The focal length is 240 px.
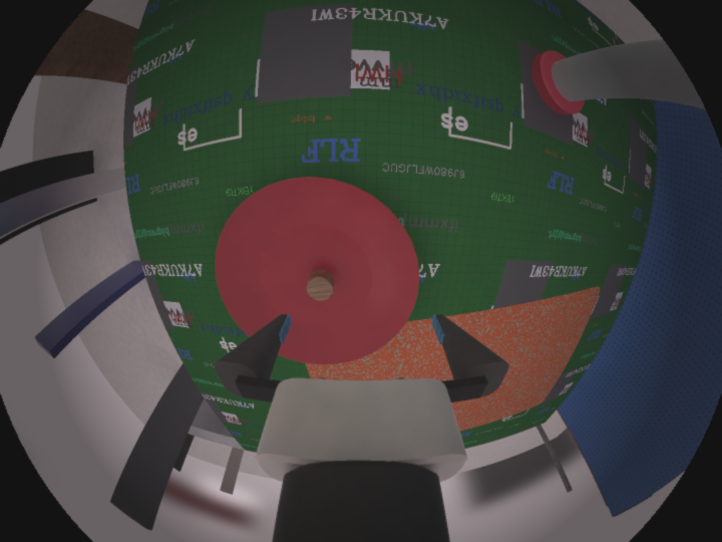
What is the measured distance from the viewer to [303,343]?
11.62 inches

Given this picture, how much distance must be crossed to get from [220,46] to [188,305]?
0.35m

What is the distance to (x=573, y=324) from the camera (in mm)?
330

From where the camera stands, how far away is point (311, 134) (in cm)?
20.5

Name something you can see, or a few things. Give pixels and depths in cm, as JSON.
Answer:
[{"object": "cylinder", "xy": [320, 285], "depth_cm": 24.6}, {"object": "plate", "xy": [305, 244], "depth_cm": 24.9}]

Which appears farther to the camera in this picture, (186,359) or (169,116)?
(186,359)

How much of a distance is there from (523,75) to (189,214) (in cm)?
44.3

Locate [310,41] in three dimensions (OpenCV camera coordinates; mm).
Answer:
(-52, -236, 158)

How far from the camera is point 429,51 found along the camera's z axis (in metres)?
0.17

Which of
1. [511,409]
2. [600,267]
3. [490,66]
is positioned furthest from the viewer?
[511,409]

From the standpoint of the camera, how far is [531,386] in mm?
405

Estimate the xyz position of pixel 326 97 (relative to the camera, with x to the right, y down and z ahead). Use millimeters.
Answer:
(-34, -171, 189)

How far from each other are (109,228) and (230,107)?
6.626 ft

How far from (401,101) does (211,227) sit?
0.827ft

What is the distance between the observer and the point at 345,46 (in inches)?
6.44

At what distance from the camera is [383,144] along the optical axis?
8.32 inches

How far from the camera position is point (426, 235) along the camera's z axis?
0.25 m

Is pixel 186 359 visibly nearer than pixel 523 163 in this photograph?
No
